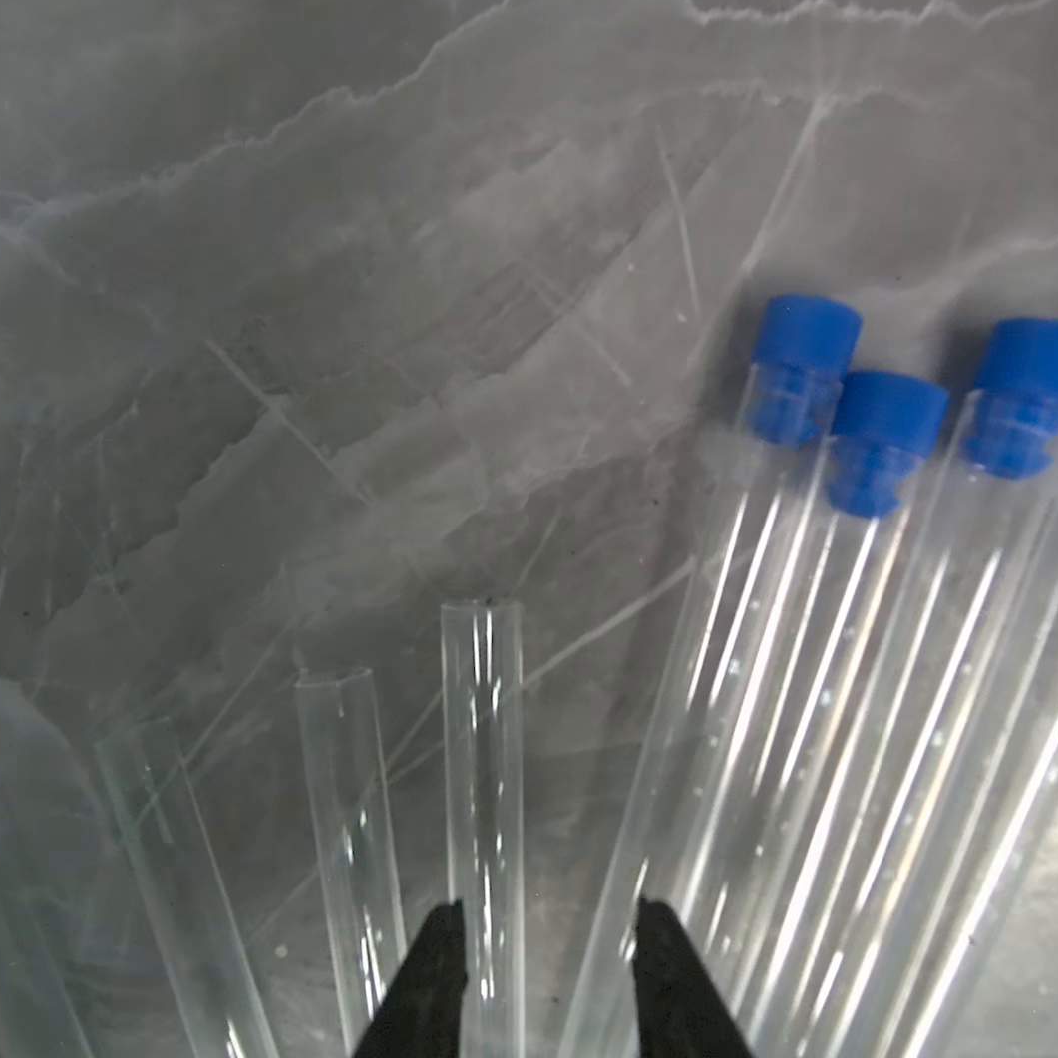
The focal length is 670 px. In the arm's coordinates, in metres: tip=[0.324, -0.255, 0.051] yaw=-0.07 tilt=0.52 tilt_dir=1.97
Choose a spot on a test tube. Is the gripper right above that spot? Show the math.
Test tube: pixel (335, 698)
Going straight down, the gripper lands at: (616, 833)
Error right in the image ≈ -0.060 m
Error up in the image ≈ 0.022 m
Image right, in the arm's axes = (cos(yaw), sin(yaw)) = (cos(-0.07), sin(-0.07)) = (0.998, -0.070)
Image up, in the arm's axes = (-sin(yaw), cos(yaw)) = (0.070, 0.998)
Move = error right · image right + error up · image up = -0.060 · (0.998, -0.070) + 0.022 · (0.070, 0.998) = (-0.058, 0.026) m
Target = tip + move = (0.324, -0.255) + (-0.058, 0.026) = (0.266, -0.229) m
Distance to move = √((-0.058)² + 0.026²) = 0.064 m
Lined up (within 0.02 m)? 0.064 ≥ 0.02, so no
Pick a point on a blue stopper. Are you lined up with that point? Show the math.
Blue stopper: pixel (886, 424)
Going straight down, the gripper lands at: (616, 833)
Error right in the image ≈ 0.045 m
Error up in the image ≈ 0.069 m
Image right, in the arm's axes = (cos(yaw), sin(yaw)) = (cos(-0.07), sin(-0.07)) = (0.998, -0.070)
Image up, in the arm's axes = (-sin(yaw), cos(yaw)) = (0.070, 0.998)
Move = error right · image right + error up · image up = 0.045 · (0.998, -0.070) + 0.069 · (0.070, 0.998) = (0.050, 0.066) m
Target = tip + move = (0.324, -0.255) + (0.050, 0.066) = (0.374, -0.189) m
Distance to move = √(0.050² + 0.066²) = 0.083 m
Lined up (within 0.02 m)? 0.083 ≥ 0.02, so no
